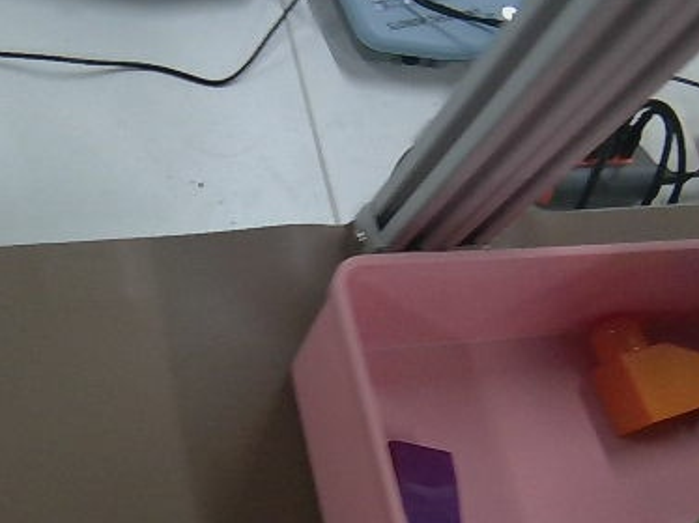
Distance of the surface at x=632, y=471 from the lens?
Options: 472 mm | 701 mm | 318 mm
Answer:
472 mm
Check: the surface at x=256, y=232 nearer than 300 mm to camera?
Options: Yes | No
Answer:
No
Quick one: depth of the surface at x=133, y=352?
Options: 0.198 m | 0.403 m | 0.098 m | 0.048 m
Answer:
0.403 m
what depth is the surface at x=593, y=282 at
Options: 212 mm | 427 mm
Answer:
427 mm
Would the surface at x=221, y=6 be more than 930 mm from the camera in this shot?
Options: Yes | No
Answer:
No
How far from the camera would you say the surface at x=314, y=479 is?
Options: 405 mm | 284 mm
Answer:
405 mm
